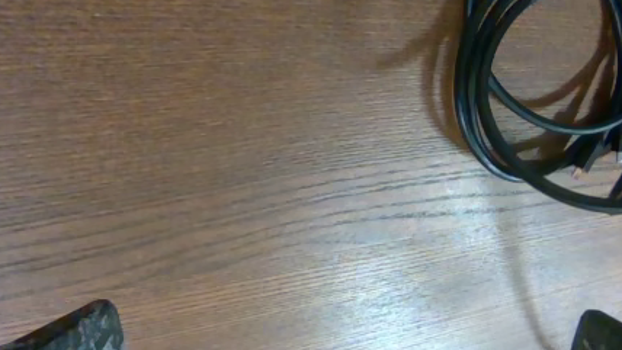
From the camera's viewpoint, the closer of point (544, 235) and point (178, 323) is point (178, 323).
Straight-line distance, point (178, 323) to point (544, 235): 22 centimetres.
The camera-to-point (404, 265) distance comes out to 25 centimetres.
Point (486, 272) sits 28 centimetres from the camera.
